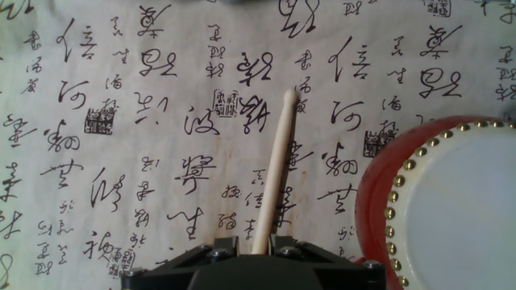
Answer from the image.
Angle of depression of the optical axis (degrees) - 85°
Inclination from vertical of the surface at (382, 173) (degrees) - 8°
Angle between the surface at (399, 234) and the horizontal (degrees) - 37°
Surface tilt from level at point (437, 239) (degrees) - 3°
